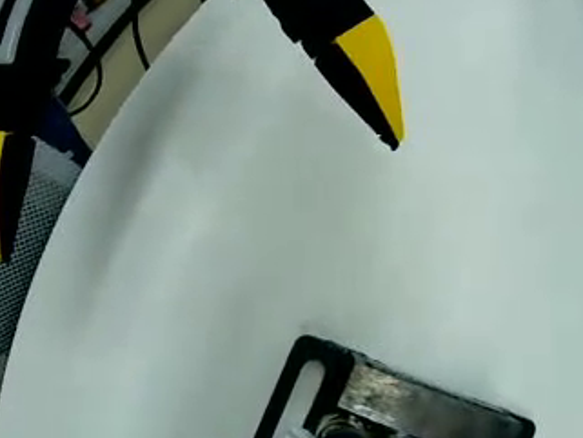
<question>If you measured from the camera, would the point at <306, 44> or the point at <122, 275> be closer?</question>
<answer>The point at <306, 44></answer>
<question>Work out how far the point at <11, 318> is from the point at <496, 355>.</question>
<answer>342mm</answer>
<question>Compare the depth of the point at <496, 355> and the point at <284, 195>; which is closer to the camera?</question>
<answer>The point at <496, 355></answer>
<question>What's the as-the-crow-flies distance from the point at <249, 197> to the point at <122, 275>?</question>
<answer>90mm</answer>
